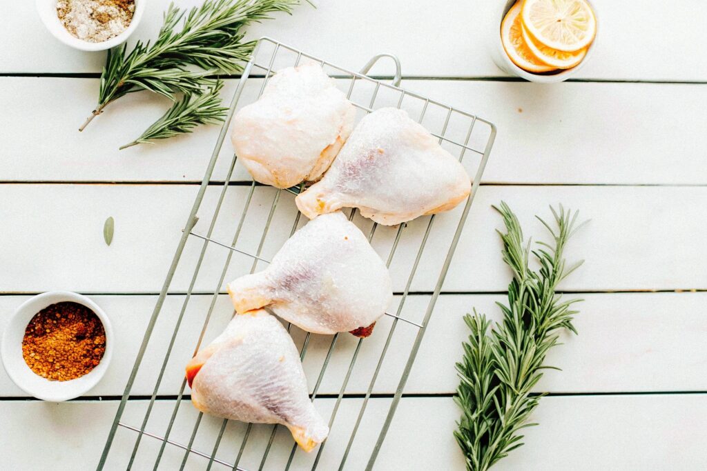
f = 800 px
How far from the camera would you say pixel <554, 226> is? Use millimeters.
624 millimeters
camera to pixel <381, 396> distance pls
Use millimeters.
610 millimeters
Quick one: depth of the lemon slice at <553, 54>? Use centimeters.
57 centimeters
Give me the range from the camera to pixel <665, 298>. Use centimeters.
63 centimeters
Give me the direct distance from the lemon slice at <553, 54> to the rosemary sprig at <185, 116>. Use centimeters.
27 centimeters
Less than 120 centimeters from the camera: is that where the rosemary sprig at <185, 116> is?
yes
